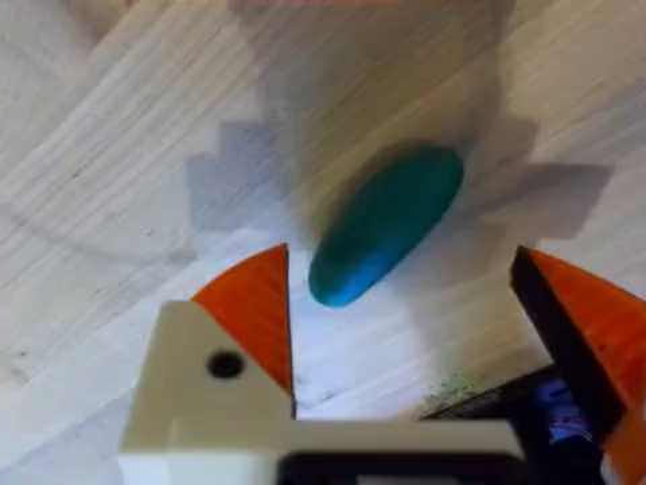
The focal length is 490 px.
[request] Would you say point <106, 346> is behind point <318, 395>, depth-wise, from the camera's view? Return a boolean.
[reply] False
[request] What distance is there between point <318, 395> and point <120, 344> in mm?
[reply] 126 millimetres.
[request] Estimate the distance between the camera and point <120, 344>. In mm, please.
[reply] 269 millimetres.
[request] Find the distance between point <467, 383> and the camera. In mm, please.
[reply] 312 millimetres.
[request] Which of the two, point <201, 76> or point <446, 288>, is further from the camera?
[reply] Point <446, 288>.
